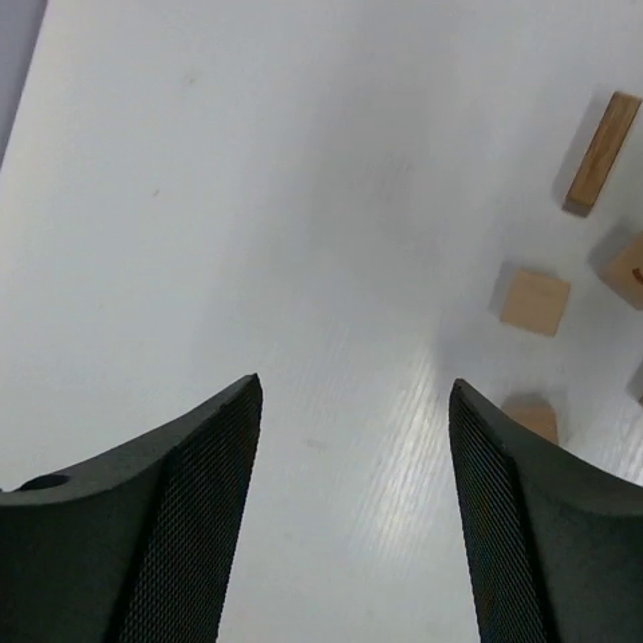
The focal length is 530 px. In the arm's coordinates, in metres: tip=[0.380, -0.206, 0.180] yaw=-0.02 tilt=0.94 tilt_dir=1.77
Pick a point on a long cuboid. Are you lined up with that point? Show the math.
Long cuboid: pixel (603, 152)
Going straight down, the gripper lands at: (445, 362)
Offset right in the image ~ 0.085 m
Offset up in the image ~ 0.111 m
Image right, in the arm's axes = (cos(yaw), sin(yaw)) = (cos(-0.02), sin(-0.02)) = (1.000, -0.020)
Image up, in the arm's axes = (-sin(yaw), cos(yaw)) = (0.020, 1.000)
Move = offset right * image right + offset up * image up = 0.085 * (1.000, -0.020) + 0.111 * (0.020, 1.000) = (0.087, 0.109) m
Target = tip + move = (0.380, -0.206) + (0.087, 0.109) = (0.467, -0.097) m
Distance to move = sqrt(0.087**2 + 0.109**2) = 0.139 m
Lined up (within 0.02 m)? 0.139 >= 0.02, so no
